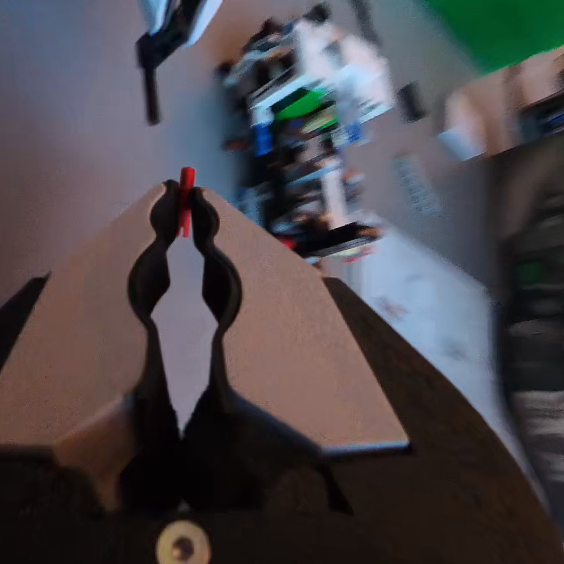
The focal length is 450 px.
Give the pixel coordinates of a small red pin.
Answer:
(184, 202)

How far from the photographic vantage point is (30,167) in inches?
6.53

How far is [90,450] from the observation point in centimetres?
6.4

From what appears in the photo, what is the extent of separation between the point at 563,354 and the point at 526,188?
16.9 centimetres

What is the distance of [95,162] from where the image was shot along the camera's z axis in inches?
7.41

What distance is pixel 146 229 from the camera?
10.5 centimetres

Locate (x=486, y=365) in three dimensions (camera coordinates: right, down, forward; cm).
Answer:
(15.7, 6.3, 42.0)

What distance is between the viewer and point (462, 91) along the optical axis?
0.515m

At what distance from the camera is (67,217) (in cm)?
17.5

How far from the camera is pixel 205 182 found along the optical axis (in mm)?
235

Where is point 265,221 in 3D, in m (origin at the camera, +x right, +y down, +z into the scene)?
(-0.012, -0.036, 0.251)

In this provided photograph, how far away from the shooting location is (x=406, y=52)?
0.439 m
